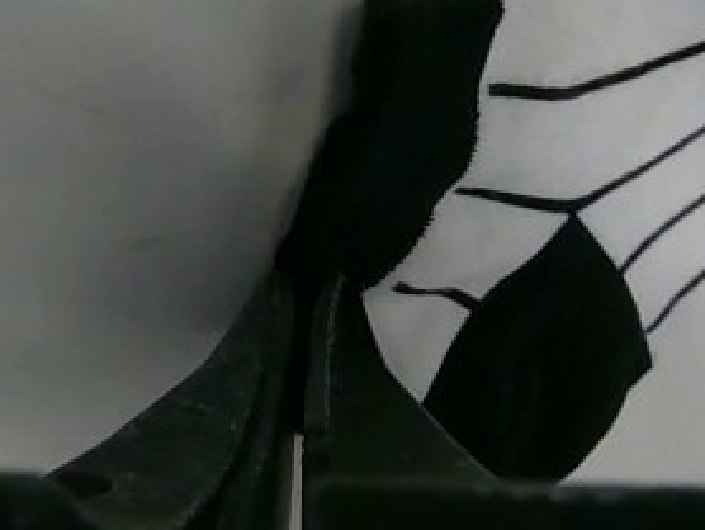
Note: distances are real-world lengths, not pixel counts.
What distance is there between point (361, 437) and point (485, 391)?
0.266 feet

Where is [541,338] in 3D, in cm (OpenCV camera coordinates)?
(3.2, 1.2, 17.0)

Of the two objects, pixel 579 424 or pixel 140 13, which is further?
pixel 579 424

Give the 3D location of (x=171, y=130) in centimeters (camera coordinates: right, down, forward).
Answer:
(-2.4, -1.8, 13.1)

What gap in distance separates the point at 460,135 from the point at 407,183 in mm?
11

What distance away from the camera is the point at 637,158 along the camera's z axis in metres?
0.169

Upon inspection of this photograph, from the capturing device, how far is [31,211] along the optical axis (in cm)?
12.8

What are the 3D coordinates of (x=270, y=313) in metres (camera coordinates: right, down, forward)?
(-0.010, 0.006, 0.126)

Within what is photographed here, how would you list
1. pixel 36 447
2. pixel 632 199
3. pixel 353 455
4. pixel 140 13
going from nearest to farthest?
pixel 353 455 → pixel 140 13 → pixel 36 447 → pixel 632 199

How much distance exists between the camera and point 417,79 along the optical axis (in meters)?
0.138

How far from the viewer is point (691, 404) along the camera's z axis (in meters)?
0.212

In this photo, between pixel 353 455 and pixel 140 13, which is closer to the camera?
pixel 353 455

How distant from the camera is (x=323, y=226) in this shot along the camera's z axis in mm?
144

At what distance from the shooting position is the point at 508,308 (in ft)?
0.548

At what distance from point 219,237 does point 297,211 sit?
12 millimetres

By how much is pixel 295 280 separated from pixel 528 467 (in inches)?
2.27

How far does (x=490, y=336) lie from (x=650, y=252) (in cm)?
3.8

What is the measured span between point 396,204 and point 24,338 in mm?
55

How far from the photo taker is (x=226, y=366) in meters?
0.108

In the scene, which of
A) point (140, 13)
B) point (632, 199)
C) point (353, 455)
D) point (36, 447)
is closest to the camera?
point (353, 455)

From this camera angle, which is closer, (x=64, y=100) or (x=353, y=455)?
(x=353, y=455)

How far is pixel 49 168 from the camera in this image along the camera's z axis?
12.6cm

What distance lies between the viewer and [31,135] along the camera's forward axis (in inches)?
4.86
